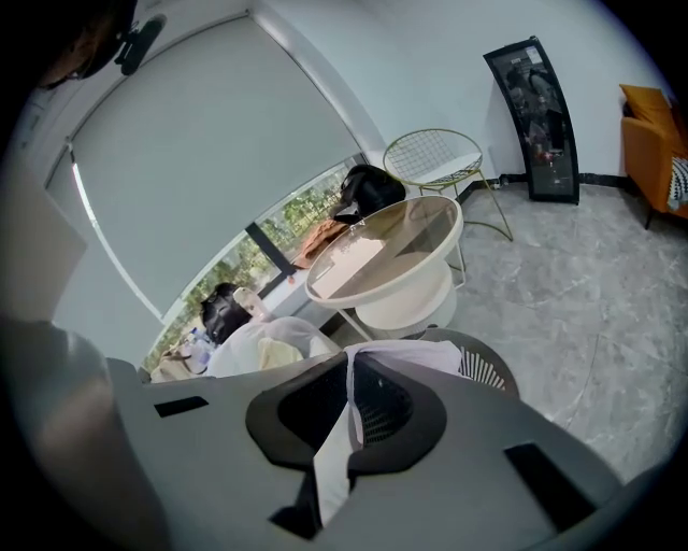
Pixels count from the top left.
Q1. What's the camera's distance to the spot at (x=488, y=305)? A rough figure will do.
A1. Approx. 0.55 metres

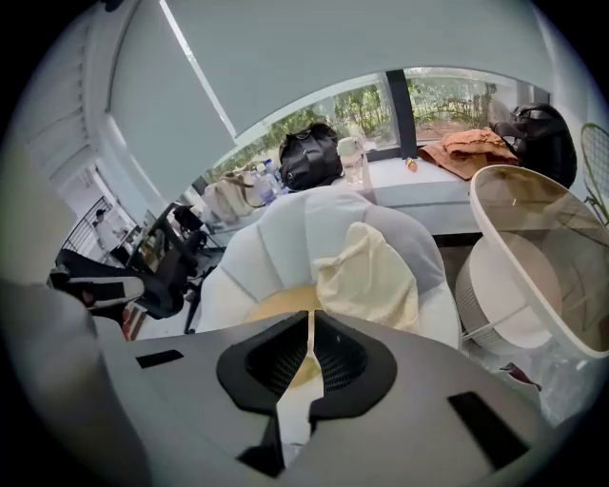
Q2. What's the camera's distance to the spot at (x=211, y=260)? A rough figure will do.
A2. Approx. 1.40 metres

